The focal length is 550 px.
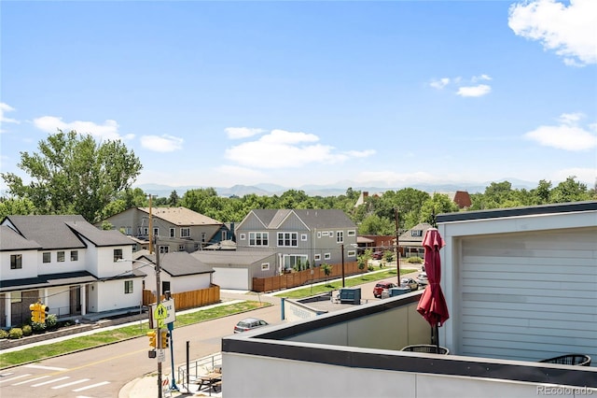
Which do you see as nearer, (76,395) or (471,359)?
(471,359)

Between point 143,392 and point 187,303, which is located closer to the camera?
point 143,392

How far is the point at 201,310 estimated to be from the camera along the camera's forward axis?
45.8 metres

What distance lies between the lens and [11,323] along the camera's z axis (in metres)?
36.9

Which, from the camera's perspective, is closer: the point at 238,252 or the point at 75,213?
the point at 238,252

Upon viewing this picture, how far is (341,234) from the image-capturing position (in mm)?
72750

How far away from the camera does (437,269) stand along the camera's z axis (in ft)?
34.7

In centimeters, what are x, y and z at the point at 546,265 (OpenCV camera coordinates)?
(475, 128, 1052)

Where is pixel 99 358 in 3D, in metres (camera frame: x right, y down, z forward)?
(-11.58, 9.25, 31.89)

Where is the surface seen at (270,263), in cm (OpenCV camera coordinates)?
(-305, 718, 6075)

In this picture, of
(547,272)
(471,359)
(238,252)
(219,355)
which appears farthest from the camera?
(238,252)

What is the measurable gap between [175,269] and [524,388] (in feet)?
142

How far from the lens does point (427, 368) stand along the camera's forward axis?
25.0 feet

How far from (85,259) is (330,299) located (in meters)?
22.4

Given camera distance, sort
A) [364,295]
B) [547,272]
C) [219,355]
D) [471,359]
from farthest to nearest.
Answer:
[364,295] → [219,355] → [547,272] → [471,359]

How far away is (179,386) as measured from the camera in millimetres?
27062

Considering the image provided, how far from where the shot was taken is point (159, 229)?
76750 mm

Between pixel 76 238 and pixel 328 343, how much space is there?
126 ft

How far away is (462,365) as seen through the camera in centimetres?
743

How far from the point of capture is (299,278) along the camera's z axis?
61.2 metres

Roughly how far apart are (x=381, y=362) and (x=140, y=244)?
230 feet

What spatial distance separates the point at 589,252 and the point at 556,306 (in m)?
1.20

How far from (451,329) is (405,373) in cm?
369
